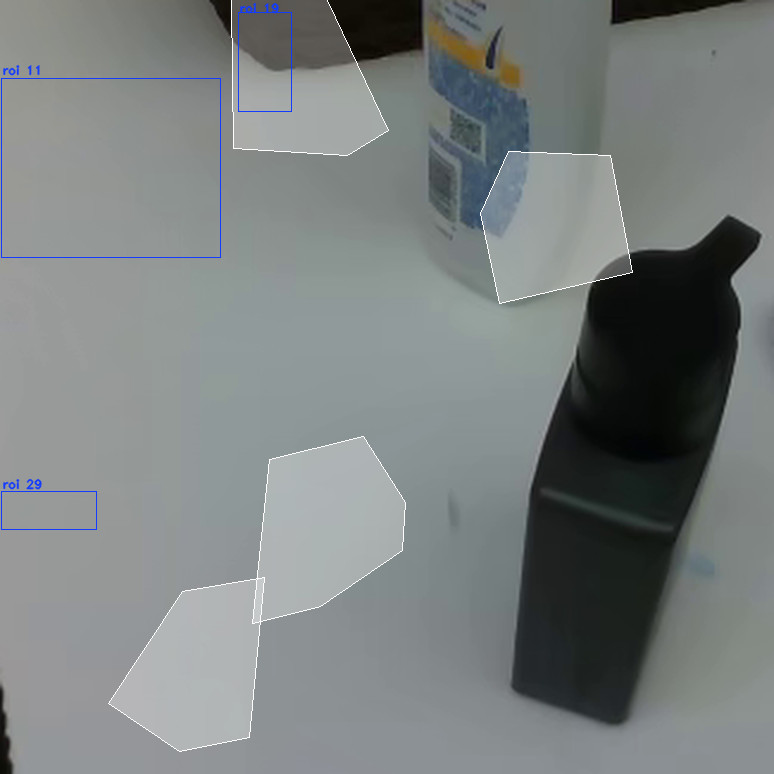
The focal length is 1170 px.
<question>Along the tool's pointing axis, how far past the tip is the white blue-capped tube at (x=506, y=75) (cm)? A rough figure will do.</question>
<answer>approximately 25 cm</answer>
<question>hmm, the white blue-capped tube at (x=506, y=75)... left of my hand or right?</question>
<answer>right</answer>
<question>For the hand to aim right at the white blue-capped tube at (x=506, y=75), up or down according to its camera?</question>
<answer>up</answer>
